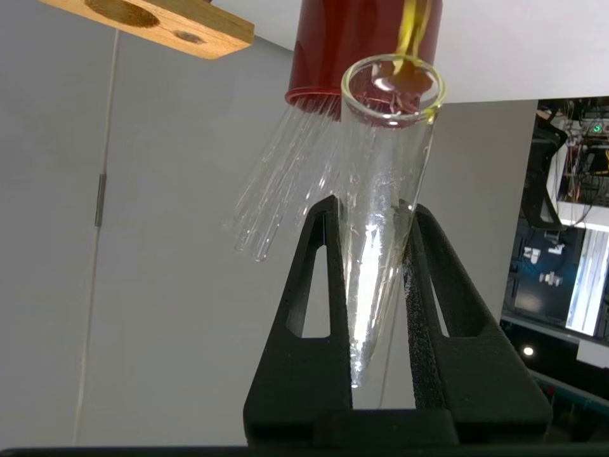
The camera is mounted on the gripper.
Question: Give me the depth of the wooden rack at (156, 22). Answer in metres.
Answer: About 0.151 metres.

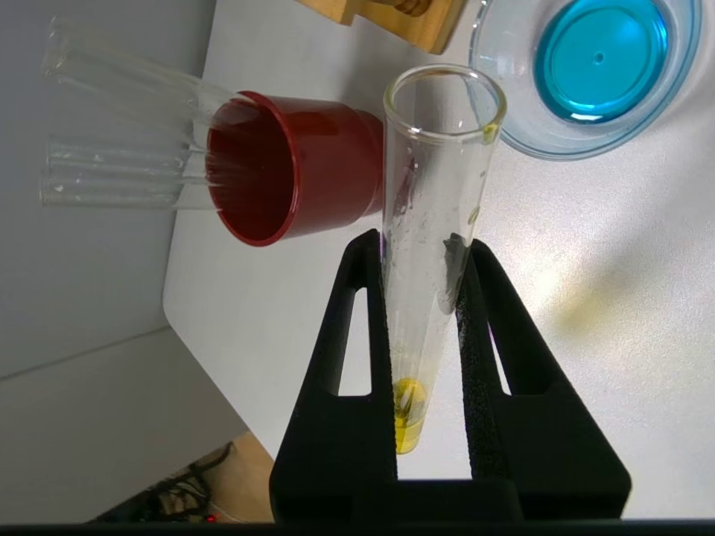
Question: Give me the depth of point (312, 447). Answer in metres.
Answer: About 0.075 metres.

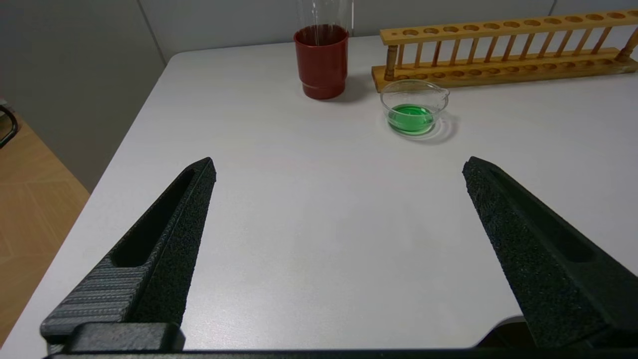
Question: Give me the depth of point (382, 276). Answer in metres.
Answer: About 0.298 metres.

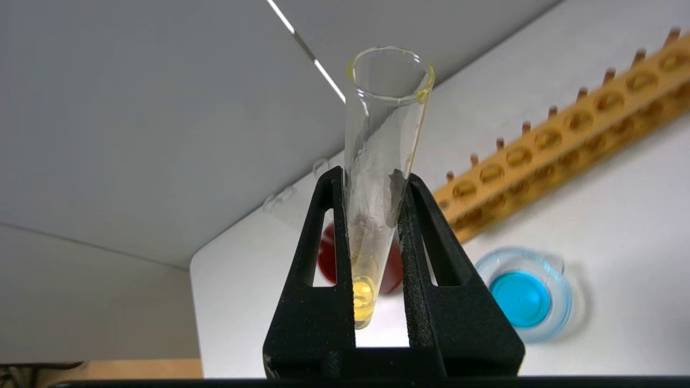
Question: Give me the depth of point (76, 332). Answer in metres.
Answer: About 0.663 metres.

